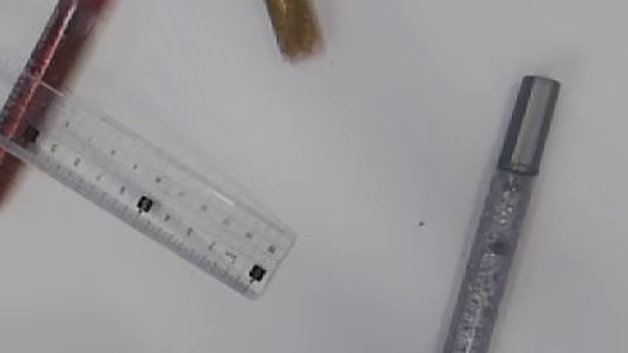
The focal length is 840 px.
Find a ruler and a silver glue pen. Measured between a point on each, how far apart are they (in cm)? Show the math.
Ruler: pixel (93, 156), depth ≈ 31.5 cm
Silver glue pen: pixel (488, 260), depth ≈ 28.8 cm
Difference across the image ≈ 14.6 cm
Depth difference = 31.5 - 28.8 = 2.7 cm
Straight-line distance = √(difference across the image² + depth difference²) = √(14.6² + 2.7²) = 14.8 cm
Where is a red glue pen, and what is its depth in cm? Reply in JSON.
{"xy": [41, 62], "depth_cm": 31.2}
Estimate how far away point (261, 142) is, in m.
0.31
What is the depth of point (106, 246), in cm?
32.7
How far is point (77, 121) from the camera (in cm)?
31.5
